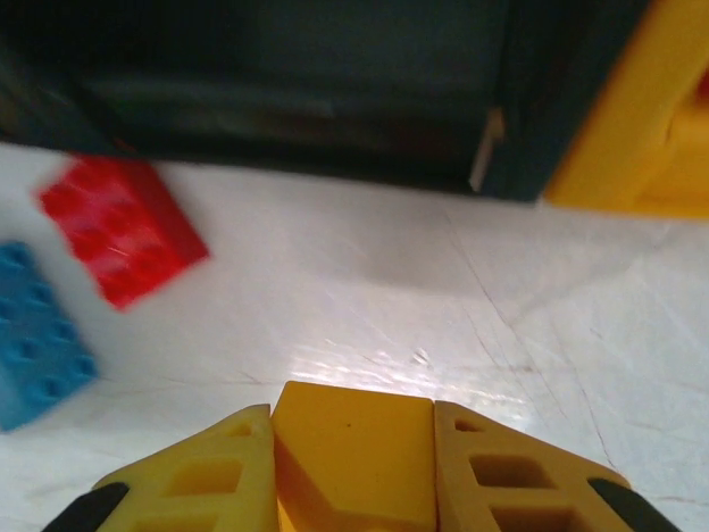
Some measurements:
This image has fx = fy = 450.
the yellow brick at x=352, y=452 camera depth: 3.0 inches
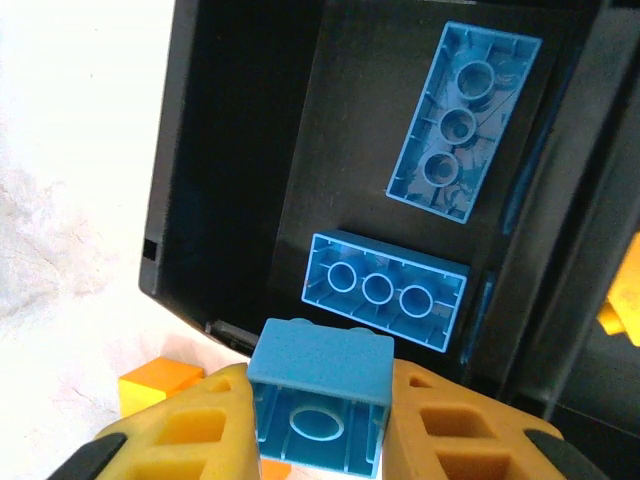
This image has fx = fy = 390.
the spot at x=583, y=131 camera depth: 3.2 inches
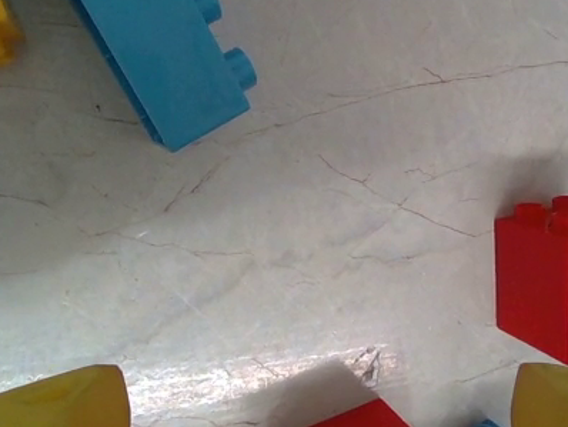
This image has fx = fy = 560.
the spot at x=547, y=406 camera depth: 3.2 inches
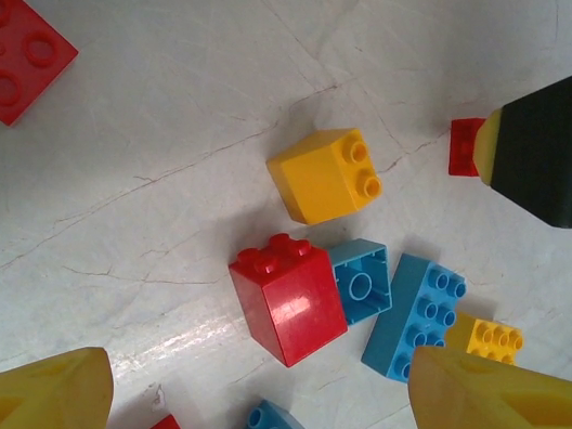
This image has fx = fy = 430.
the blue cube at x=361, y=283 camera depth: 8.0 inches
